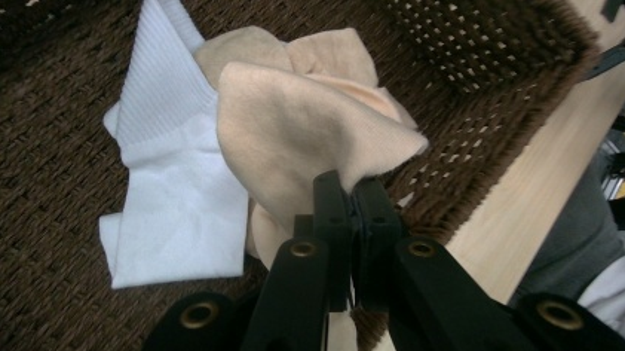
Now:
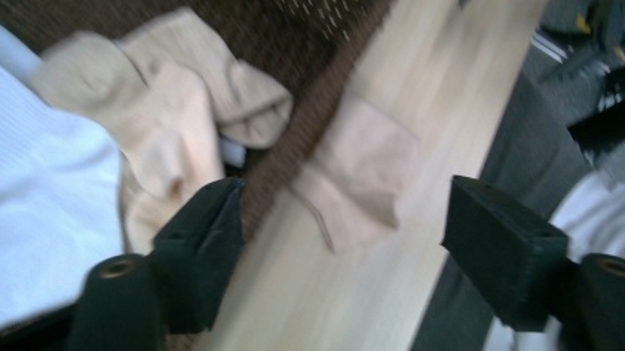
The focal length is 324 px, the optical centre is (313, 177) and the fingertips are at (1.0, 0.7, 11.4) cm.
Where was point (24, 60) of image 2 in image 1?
[194, 38]
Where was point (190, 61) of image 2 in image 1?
[343, 75]
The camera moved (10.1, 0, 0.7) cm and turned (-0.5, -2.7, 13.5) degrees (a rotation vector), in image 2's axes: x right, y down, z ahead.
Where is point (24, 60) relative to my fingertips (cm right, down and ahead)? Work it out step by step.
In image 1: (194, 38)
Lens distortion: small
With the camera's turn undone = (194, 38) rotated by (0.5, 2.7, -13.5) degrees = (182, 67)
Parallax in x = 182 − 24 = 158 px
Pixels from centre = 182 − 313 = -131 px
Depth = (focal length × move right − pixels from centre × move ahead) / parallax = (324 × 10.1 − (-131) × 0.7) / 158 = (3272.4 − (-91.7)) / 158 = 3364.1 / 158 = 21.3 cm
Right of the camera ≈ -19.2 cm
Down from the camera ≈ -7.8 cm
Offset = (right, down, depth) − fingertips = (-19.2, -7.8, 21.3) − (1.0, 0.7, 11.4) = (-20.2, -8.5, 9.9) cm
Is that point where the fingertips would close? no
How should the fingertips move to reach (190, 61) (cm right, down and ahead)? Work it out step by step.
In image 1: (343, 75)
Lens distortion: small
With the camera's turn undone = (343, 75) rotated by (0.5, 2.7, -13.5) degrees = (333, 66)
Parallax in x = 333 − 190 = 143 px
Pixels from centre = 333 − 313 = 20 px
Depth = (focal length × move right − pixels from centre × move ahead) / parallax = (324 × 10.1 − 20 × 0.7) / 143 = (3272.4 − 14) / 143 = 3258.4 / 143 = 22.8 cm
Right of the camera = (x − centre x) × depth / focal length = (190 − 313) × 22.8 / 324 = -8.7 cm
Down from the camera = (y − centre y) × depth / focal length = (61 − 177) × 22.8 / 324 = -8.2 cm
Offset = (right, down, depth) − fingertips = (-8.7, -8.2, 22.8) − (1.0, 0.7, 11.4) = (-9.7, -8.9, 11.4) cm
Is that point where the fingertips would close? no
